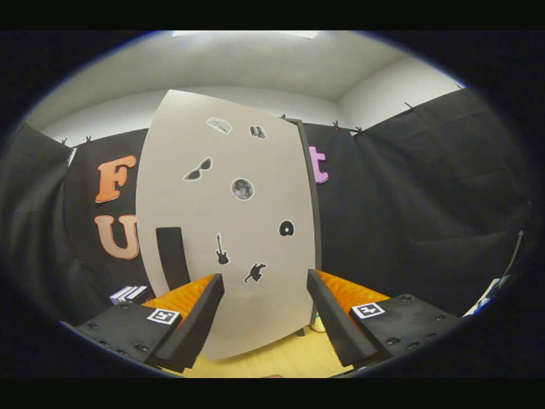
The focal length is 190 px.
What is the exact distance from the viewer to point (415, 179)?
845mm

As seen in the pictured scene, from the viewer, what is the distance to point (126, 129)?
1.42 metres

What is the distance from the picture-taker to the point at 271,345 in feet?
1.42

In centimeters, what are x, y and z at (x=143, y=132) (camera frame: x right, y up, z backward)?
(-79.6, 53.8, -87.9)

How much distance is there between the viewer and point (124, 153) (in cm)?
80.1

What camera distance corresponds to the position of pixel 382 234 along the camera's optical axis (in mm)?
1042

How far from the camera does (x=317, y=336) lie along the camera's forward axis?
0.45 metres

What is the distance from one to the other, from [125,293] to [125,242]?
14.84 inches

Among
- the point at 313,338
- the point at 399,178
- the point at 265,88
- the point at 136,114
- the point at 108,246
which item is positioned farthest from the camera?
the point at 265,88

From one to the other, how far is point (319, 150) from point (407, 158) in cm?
59.7

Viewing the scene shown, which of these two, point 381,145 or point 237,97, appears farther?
point 237,97

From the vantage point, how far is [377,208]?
43.15 inches

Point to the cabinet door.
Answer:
[228,227]

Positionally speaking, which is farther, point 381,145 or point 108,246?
point 381,145

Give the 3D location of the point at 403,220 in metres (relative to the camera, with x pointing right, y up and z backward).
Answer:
(0.794, -0.100, -0.913)

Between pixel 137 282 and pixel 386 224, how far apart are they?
1526mm

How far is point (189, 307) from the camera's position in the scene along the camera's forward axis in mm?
88

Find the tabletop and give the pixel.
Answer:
(285, 360)

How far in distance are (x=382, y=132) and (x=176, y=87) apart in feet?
7.90
